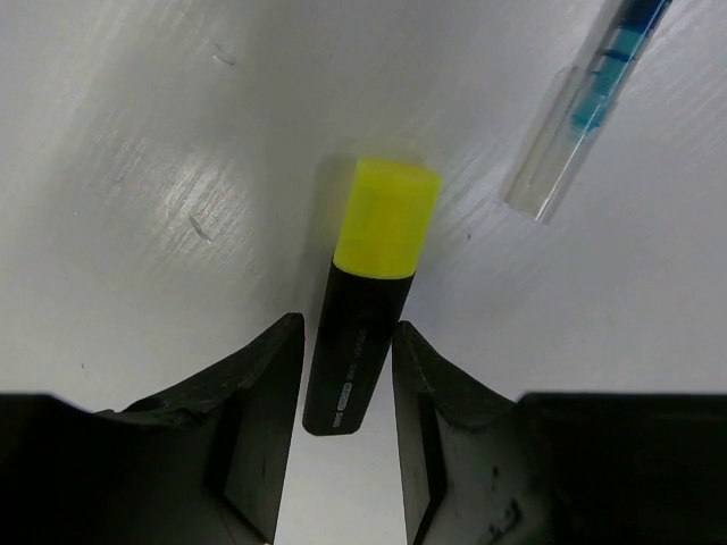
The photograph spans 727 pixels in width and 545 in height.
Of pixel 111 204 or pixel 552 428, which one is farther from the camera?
pixel 111 204

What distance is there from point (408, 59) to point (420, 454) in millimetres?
102

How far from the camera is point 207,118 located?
0.12 m

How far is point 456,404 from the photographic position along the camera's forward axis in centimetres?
7.5

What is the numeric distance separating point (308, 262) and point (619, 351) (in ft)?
0.44

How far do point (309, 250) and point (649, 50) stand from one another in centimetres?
11.7

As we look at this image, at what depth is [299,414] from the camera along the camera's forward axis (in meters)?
0.18

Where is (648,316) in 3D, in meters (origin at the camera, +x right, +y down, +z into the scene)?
(0.113, 0.016, 0.176)

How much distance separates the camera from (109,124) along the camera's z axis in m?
0.12

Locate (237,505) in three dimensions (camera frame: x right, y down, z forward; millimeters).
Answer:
(-22, 40, 77)

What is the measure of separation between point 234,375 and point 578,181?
122mm

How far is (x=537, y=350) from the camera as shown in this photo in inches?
7.04

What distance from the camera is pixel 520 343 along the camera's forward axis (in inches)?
6.94

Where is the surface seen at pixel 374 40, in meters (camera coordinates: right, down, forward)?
(0.003, -0.063, 0.119)

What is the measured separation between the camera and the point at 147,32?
0.11 m

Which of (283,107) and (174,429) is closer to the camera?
(174,429)

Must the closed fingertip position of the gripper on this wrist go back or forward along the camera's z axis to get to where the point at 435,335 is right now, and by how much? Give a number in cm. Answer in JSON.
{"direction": "forward", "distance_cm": 2.0}

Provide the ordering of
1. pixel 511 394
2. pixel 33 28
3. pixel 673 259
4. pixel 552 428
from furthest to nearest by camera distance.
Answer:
pixel 511 394
pixel 673 259
pixel 33 28
pixel 552 428

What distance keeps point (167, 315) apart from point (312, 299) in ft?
0.17

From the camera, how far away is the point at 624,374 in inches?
7.52

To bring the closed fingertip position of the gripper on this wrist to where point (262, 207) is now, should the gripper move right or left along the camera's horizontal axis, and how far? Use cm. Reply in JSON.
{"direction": "left", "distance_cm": 2.5}

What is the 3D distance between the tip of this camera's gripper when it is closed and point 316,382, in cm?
2.6

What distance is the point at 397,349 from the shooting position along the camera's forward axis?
12.2 centimetres

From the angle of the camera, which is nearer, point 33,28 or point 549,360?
point 33,28

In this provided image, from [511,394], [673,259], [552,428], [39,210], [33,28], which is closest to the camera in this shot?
[552,428]

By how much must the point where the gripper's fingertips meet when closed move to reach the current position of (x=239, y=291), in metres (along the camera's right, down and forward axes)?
(-0.036, -0.012, 0.002)

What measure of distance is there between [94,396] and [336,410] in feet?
0.30
